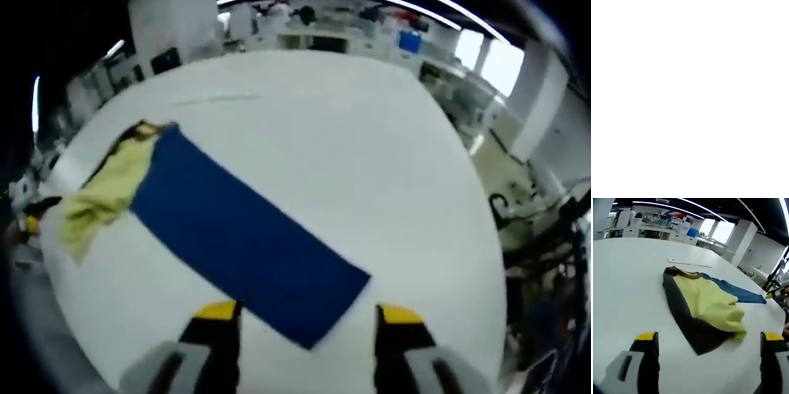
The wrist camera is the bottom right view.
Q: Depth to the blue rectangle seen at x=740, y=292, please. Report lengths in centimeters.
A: 43.9 centimeters
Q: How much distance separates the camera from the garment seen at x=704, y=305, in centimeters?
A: 24.1 centimeters
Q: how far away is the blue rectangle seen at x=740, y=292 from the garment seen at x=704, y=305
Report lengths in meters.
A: 0.298 meters
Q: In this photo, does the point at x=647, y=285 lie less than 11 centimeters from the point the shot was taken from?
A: no
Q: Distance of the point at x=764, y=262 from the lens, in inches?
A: 135.8 inches
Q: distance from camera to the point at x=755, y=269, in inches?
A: 74.1 inches
